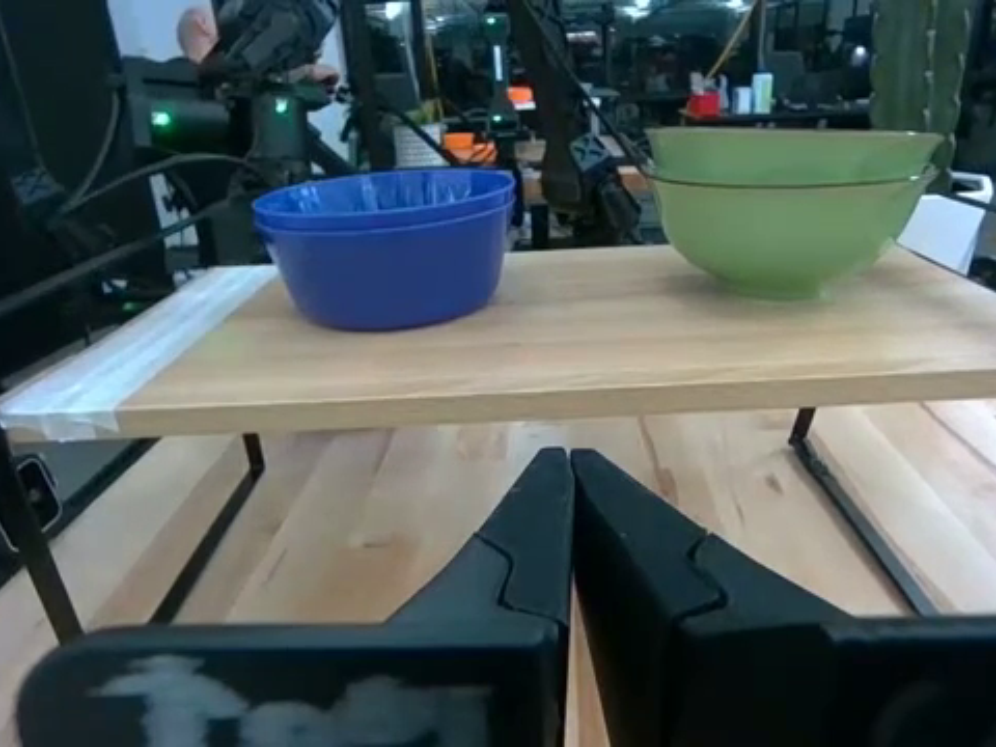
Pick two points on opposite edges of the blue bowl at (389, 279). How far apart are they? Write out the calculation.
Physical size ≈ 9.3 cm
Edge pixels: (283, 279), (500, 263)
Apparent size = √((500 − 283)² + (279 − 263)²) = 218 px
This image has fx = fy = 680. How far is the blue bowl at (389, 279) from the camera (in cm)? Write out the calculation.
Distance from the camera = focal length × physical size / apparent size = 680 × 9.3 / 218 = 29.0 cm
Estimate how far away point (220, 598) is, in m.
0.355
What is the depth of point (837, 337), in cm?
25.4
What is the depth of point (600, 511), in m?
0.085
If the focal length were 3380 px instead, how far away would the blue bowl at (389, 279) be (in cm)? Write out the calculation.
Distance from the camera = focal length × physical size / apparent size = 3380 × 9.3 / 218 = 144.2 cm
